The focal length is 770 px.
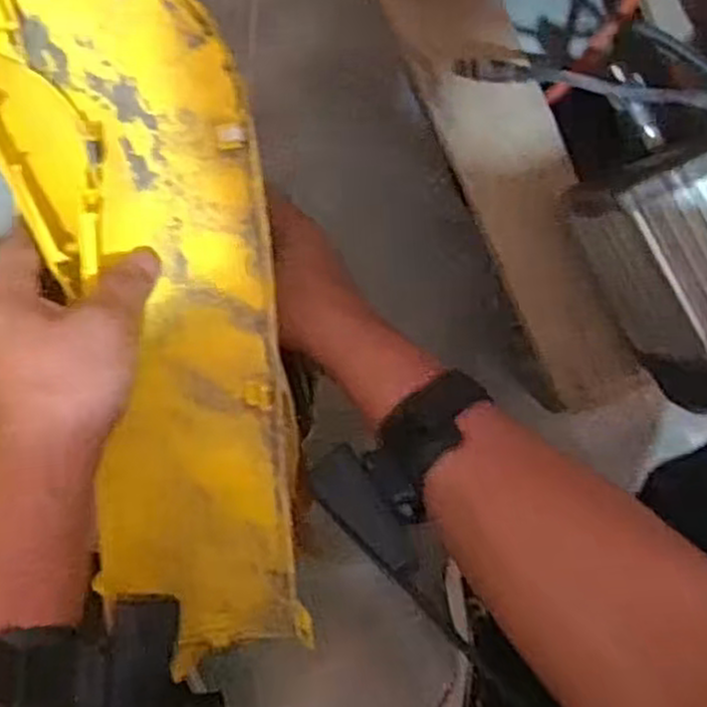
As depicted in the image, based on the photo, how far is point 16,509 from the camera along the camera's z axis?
32.6 centimetres

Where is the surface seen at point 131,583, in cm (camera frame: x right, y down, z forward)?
(-11.8, 11.7, 42.6)

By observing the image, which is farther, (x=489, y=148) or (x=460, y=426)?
(x=489, y=148)

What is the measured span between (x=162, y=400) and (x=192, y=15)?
0.203 metres

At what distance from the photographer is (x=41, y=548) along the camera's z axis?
1.061 feet

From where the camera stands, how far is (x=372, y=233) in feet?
2.176

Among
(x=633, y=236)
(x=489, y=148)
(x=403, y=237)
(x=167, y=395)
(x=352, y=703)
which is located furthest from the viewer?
(x=352, y=703)

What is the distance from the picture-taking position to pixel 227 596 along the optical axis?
17.31 inches

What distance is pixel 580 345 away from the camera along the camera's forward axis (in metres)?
0.574

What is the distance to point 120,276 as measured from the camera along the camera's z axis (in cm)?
37.6

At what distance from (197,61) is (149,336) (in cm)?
14.7

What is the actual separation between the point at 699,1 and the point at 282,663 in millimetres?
639

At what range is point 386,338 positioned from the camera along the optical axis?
44.1 cm

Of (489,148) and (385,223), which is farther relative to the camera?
(385,223)

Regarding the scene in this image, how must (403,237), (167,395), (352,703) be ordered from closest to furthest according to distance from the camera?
(167,395) < (403,237) < (352,703)

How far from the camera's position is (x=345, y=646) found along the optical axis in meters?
0.740

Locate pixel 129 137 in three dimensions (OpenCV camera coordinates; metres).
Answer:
(-0.119, -0.115, 0.390)

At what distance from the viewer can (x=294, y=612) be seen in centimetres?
43.6

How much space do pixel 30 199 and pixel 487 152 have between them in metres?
0.311

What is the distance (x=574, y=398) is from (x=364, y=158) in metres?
0.248

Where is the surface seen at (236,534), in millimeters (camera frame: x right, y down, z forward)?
(-65, 94, 437)

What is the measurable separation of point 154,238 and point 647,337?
1.075 ft

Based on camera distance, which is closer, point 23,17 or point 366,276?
point 23,17
